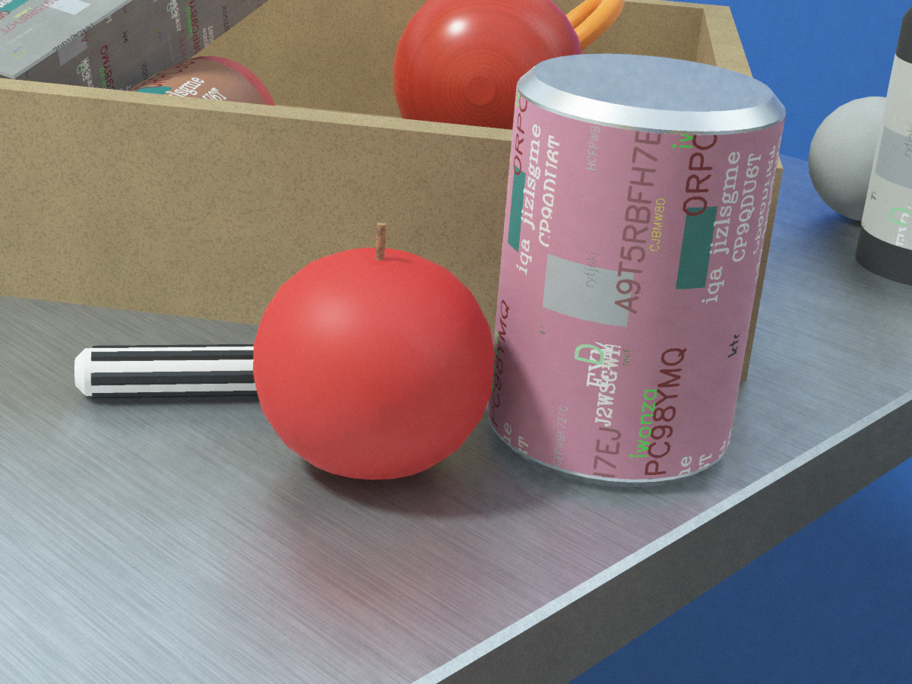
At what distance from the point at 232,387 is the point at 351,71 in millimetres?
349

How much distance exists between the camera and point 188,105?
1.488 feet

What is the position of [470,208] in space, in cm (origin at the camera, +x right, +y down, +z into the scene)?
(0.5, -4.4, 45.2)

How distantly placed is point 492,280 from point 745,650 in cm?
86.4

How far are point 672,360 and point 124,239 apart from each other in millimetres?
204

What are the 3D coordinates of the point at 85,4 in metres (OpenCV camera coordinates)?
(-0.139, -0.127, 0.512)

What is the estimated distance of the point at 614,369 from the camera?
37.3 cm

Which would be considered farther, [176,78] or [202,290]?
[176,78]

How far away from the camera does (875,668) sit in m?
1.14

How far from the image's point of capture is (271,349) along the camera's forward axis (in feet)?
1.19

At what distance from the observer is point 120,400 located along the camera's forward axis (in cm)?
41.9

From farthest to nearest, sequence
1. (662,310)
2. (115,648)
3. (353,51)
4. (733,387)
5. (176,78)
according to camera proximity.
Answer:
(353,51)
(176,78)
(733,387)
(662,310)
(115,648)

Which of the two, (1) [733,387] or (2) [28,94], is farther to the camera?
(2) [28,94]

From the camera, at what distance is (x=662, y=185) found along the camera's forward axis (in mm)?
351

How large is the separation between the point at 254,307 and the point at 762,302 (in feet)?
0.65

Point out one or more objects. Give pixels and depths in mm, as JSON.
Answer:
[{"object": "can", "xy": [630, 264], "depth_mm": 360}]

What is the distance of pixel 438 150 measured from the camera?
0.45 m

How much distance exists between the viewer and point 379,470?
36.6 cm
